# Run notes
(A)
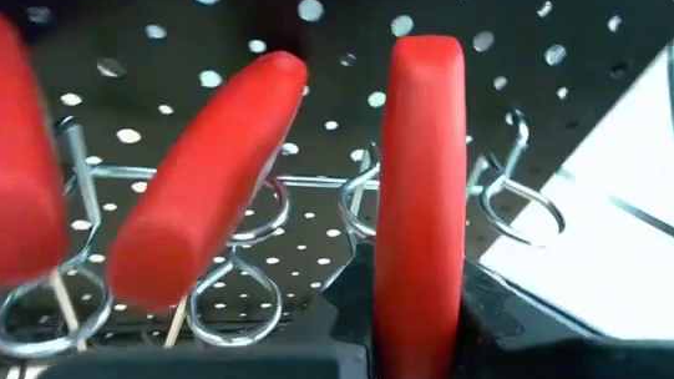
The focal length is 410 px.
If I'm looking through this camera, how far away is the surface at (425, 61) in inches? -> 2.4 inches
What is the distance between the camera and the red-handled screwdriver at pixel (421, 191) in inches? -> 2.5 inches
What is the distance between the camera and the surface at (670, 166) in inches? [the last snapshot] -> 81.7 inches
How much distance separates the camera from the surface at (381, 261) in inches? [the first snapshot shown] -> 2.7 inches
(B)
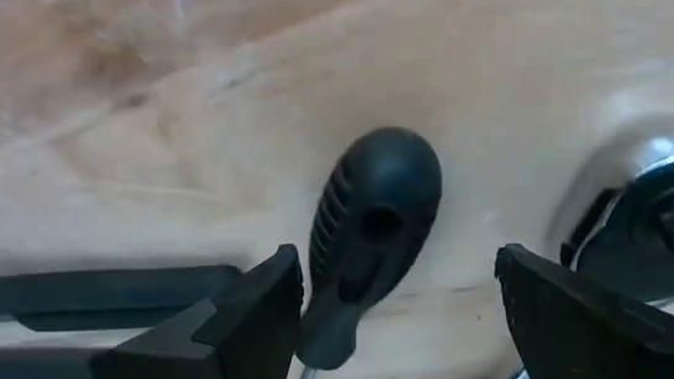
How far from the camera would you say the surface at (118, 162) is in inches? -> 4.9 inches
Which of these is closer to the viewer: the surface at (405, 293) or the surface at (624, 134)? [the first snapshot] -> the surface at (405, 293)
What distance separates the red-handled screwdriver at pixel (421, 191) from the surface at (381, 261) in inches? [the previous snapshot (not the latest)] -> 0.6 inches
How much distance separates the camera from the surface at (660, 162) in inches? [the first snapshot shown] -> 81.7 inches
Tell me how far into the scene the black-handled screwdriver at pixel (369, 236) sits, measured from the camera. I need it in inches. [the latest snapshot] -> 4.0 inches
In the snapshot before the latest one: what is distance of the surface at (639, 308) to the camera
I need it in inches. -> 56.5 inches
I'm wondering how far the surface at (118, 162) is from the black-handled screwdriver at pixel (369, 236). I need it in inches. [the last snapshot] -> 3.1 inches
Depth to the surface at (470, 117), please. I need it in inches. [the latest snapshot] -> 3.8 inches
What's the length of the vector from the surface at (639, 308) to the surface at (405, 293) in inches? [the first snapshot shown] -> 72.0 inches
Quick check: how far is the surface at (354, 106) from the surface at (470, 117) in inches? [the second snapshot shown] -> 1.1 inches
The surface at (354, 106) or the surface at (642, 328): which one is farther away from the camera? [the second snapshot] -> the surface at (354, 106)
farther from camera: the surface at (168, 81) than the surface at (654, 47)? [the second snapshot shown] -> yes
